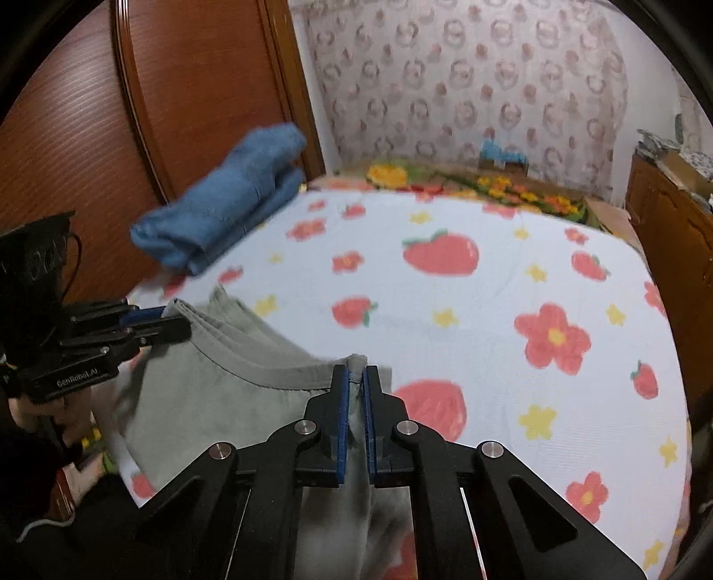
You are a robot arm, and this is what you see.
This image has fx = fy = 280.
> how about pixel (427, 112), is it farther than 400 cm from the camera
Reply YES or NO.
NO
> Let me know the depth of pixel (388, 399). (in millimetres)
It's 98 mm away.
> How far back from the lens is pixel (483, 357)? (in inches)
Estimated at 7 in.
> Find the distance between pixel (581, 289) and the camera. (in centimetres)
It's about 20 cm away.
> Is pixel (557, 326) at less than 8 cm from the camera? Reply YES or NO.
NO
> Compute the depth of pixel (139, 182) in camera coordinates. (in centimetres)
I'd say 59 cm.
